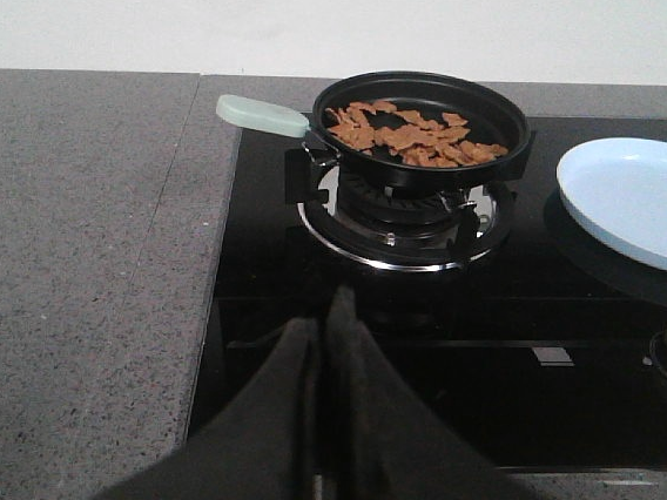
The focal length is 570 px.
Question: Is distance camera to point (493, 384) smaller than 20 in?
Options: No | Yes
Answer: Yes

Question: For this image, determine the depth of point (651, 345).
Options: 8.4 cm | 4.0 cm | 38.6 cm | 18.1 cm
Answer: 38.6 cm

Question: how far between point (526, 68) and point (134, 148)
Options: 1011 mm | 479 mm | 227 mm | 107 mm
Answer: 479 mm

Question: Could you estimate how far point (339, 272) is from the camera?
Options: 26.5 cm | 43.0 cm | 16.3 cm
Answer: 43.0 cm

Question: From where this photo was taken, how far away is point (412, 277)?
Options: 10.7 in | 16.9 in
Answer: 16.9 in

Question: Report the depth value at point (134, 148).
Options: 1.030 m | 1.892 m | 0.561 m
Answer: 0.561 m

